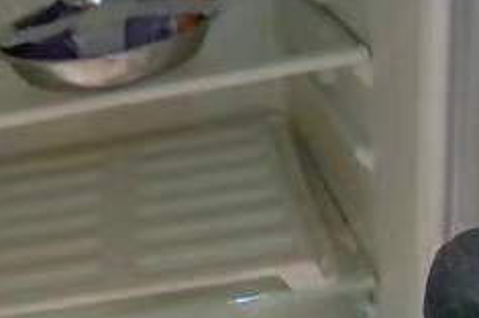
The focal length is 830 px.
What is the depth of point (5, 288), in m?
0.664
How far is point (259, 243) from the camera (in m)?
0.649
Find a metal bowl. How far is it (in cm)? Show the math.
Location: (102, 39)
Endpoints: (0, 57), (209, 23)
Span in pixels = √((209 − 0)² + (57 − 23)²) = 212 px
True span ≈ 14.5 cm
Depth = focal length × true span / span in pixels = 830 × 14.5 / 212 = 56.8 cm
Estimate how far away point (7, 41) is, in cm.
59.6
